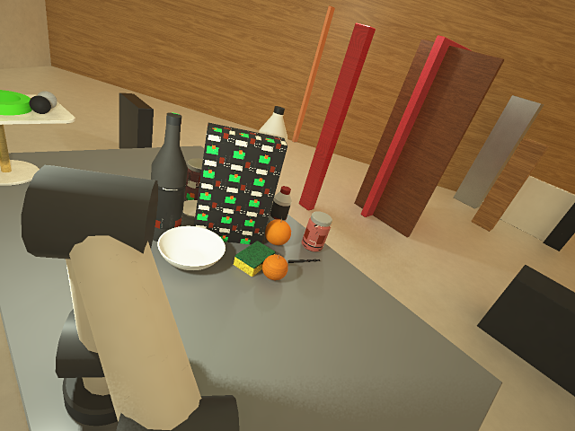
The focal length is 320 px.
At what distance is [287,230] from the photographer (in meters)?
0.868

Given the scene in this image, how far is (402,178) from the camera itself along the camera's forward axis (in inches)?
95.52

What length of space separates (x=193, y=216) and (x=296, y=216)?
1.482 metres

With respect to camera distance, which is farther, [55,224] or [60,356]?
[60,356]

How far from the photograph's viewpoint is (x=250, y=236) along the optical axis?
0.852m

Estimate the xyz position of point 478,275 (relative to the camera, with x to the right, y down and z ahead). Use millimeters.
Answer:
(1337, 418, 2276)

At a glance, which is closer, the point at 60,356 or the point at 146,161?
the point at 60,356

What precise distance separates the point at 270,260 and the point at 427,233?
2237 mm

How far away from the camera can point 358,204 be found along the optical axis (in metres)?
2.740

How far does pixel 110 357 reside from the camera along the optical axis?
259 millimetres

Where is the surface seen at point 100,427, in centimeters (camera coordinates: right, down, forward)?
(-25.0, 28.4, 43.4)

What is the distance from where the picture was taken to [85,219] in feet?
0.892

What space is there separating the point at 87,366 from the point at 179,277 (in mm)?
315

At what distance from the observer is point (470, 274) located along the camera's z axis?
2258mm

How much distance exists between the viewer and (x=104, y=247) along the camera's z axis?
0.276 meters

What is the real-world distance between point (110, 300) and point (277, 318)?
1.476ft

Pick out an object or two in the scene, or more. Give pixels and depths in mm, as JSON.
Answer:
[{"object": "jar", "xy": [316, 231], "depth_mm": 874}, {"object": "bowl", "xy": [190, 247], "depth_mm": 788}, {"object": "sponge", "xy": [252, 258], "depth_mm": 771}, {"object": "bottle", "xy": [281, 205], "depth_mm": 957}]

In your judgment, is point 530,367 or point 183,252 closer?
point 183,252
